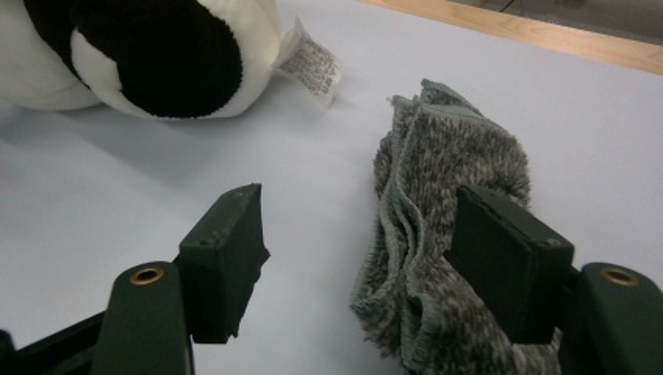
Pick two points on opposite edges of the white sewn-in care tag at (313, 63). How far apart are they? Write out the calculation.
Actual size ≈ 4.6 cm
Endpoints: (285, 42), (337, 82)
Size in the image = sqrt((337 - 285)^2 + (82 - 42)^2) = 66 px
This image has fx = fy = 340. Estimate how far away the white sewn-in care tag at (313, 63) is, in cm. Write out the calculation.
Depth = focal length * actual size / size in the image = 340 * 4.6 / 66 = 23.7 cm
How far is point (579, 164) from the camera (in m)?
0.205
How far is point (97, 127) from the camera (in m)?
0.256
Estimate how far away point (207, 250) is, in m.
0.066
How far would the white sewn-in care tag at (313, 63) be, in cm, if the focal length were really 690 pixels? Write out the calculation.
Depth = focal length * actual size / size in the image = 690 * 4.6 / 66 = 48.1 cm
